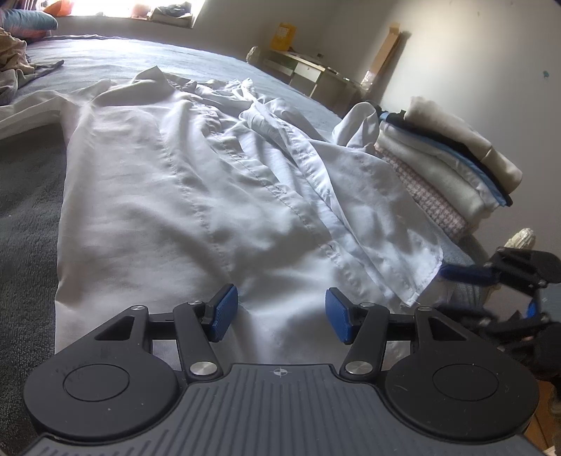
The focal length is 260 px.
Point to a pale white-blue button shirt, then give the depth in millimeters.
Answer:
[196,182], 218 millimeters

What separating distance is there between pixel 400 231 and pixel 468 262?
23.4 cm

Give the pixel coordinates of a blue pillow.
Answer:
(31, 19)

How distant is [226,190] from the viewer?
0.226 meters

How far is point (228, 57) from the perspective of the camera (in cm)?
121.7

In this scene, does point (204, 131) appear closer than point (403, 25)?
Yes

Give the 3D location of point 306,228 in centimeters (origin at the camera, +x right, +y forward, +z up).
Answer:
(2.1, 22.5, 0.3)

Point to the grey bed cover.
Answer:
(27, 228)

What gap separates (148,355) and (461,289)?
39.0 cm

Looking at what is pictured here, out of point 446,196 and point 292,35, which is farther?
point 292,35

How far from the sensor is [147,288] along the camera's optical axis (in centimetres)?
13.1

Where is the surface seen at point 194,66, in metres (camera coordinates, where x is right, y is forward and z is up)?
(-0.274, 0.671, 0.514)

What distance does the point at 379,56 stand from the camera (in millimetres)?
1617

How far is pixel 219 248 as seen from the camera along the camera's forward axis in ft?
0.571

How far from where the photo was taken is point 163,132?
259mm

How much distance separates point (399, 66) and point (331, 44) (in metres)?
0.760

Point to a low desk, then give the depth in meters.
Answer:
(309, 70), 1.675 meters

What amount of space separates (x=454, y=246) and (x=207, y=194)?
1.420ft

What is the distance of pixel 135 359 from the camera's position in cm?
6.1

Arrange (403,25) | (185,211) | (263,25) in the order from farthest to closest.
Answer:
(263,25), (403,25), (185,211)

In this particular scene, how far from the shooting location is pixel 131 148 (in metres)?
0.217
